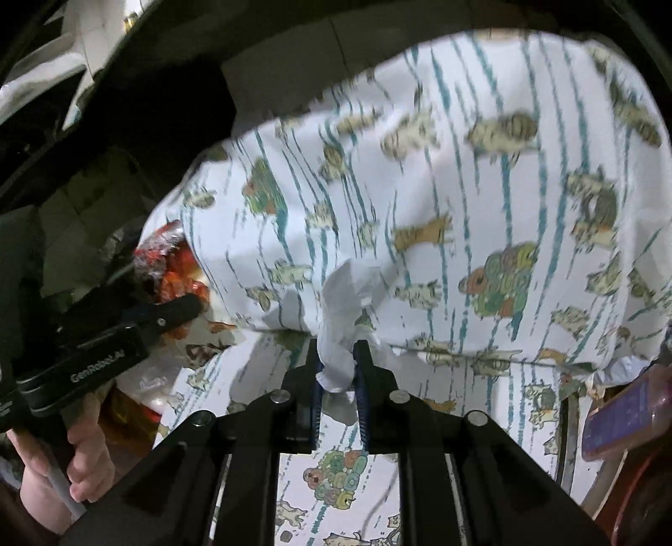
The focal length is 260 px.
Operator: How far is the surface at x=461, y=301 located from the surface at x=377, y=313, in millimeters? No need to be exact. Leave out the unit.
Robot: 84
Operator: Along the viewing direction, how far away is the surface at x=377, y=313, in millimeters? No need to be exact. Leave out the unit.
Robot: 248
Operator: From where this photo was taken, how far away is the surface at x=166, y=167, in millimeters? No need to be exact. Leave out the unit.
Robot: 377
Operator: Checking: how far is the surface at x=405, y=323 from the surface at x=375, y=82, in millimeters? No need to be exact. Leave out the unit.
Robot: 218
Operator: How far does the surface at x=285, y=71 lie from the point of view of this shot, in millimeters? No need to be exact. Leave out the unit.
Robot: 397
Operator: I need to know which of the surface at x=405, y=323 and the surface at x=461, y=301 is farther from the camera.
Robot: surface at x=405, y=323
Operator: How far away from the viewer does the surface at x=380, y=71 sit, in millimeters? No need to be exact. Leave out the unit.
Robot: 147
